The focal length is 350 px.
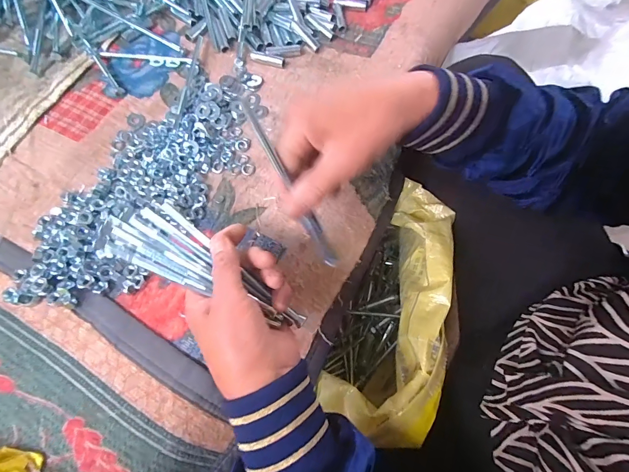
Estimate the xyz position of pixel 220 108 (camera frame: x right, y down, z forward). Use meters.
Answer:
(-0.108, -0.148, 0.408)

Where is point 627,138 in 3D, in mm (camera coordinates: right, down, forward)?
(239, -74, 270)

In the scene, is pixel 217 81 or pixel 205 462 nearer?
pixel 205 462

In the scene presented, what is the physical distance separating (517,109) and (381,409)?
268 mm

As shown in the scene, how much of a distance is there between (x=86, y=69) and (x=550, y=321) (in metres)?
0.588

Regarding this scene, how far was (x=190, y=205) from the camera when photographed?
36.1 centimetres

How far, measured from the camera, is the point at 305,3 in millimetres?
457

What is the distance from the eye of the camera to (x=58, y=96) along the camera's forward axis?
0.424 m

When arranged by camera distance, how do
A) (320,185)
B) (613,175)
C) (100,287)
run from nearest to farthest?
(320,185) < (613,175) < (100,287)

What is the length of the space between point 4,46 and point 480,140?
57.5 centimetres

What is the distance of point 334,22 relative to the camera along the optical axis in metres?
0.456

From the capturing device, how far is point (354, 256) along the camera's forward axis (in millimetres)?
397

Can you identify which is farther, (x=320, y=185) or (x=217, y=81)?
(x=217, y=81)

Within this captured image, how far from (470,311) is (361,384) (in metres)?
0.183

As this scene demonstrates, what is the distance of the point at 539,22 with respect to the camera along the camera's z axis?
0.495m

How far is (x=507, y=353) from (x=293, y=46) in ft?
1.373

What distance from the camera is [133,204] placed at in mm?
353

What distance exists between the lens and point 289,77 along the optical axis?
1.408 feet

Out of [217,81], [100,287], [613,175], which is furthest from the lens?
[217,81]

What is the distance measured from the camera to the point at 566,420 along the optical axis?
0.231 meters

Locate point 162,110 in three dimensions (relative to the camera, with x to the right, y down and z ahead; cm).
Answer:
(-18.0, -14.8, 41.9)

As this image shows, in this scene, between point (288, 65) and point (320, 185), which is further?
point (288, 65)

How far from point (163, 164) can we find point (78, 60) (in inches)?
8.17
